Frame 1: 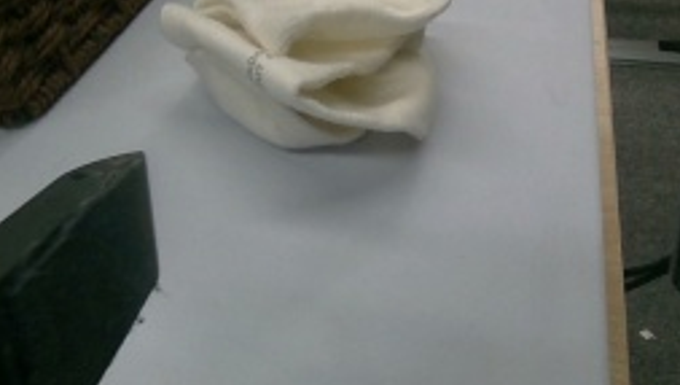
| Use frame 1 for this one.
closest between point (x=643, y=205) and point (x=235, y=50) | point (x=235, y=50) |
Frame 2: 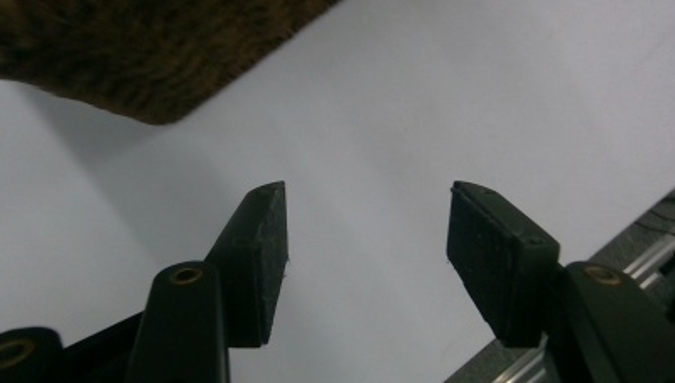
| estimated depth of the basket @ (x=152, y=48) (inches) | 4.4 |
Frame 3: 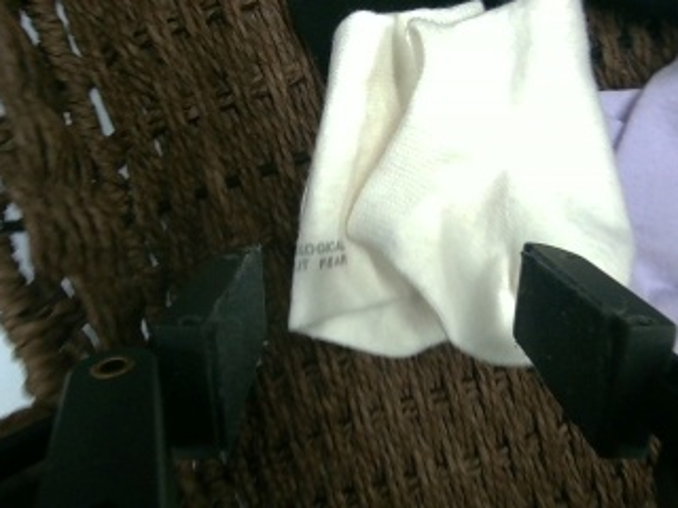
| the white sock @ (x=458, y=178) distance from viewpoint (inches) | 5.0 |
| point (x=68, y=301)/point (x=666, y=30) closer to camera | point (x=68, y=301) |
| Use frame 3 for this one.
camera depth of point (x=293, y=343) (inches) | 6.4 |
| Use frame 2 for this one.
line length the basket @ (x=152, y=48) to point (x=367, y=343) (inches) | 6.8 |
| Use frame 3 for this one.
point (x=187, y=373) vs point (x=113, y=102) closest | point (x=187, y=373) |
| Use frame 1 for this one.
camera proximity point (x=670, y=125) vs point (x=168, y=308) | point (x=168, y=308) |
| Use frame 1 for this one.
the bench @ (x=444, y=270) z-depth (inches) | 6.5 |
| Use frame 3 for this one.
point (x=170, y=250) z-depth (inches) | 6.2 |
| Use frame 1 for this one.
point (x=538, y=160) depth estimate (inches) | 7.3 |
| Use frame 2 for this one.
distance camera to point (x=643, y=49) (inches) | 8.5 |
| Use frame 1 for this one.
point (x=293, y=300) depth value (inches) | 6.5 |
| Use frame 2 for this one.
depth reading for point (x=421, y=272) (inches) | 8.1 |
